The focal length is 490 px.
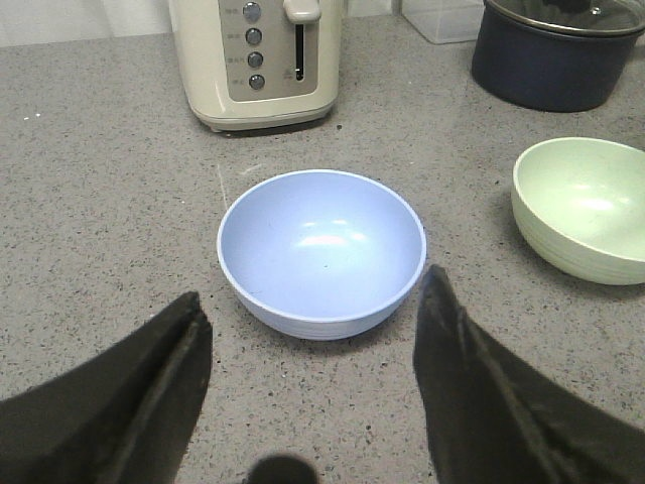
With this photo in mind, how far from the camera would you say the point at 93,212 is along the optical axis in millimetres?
408

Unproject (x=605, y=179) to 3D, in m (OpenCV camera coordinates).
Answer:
(0.223, -0.031, 0.394)

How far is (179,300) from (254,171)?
35.3 centimetres

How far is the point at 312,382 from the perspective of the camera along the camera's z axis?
11.91 inches

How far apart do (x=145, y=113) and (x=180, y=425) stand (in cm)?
47.7

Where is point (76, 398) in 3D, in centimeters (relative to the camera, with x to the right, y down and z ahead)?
(-3.5, 2.5, 7.1)

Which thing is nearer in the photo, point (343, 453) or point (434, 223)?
point (343, 453)

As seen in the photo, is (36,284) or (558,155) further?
(558,155)

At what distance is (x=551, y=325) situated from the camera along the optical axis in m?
0.335

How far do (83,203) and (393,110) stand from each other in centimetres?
31.8

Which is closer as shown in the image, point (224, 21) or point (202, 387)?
point (202, 387)

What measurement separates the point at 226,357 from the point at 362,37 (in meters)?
0.497

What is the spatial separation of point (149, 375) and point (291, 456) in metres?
0.215

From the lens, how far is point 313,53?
17.47 inches

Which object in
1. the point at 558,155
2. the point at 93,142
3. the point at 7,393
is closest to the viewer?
the point at 7,393

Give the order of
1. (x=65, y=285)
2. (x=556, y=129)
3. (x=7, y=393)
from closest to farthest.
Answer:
(x=7, y=393), (x=65, y=285), (x=556, y=129)

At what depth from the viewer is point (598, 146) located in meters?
0.389

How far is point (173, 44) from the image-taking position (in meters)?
0.638

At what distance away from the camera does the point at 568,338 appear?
32.8cm

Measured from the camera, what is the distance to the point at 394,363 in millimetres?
314

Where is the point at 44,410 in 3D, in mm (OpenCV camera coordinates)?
(-38, 26, 68)

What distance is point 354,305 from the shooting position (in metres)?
0.337

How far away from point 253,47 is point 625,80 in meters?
0.450
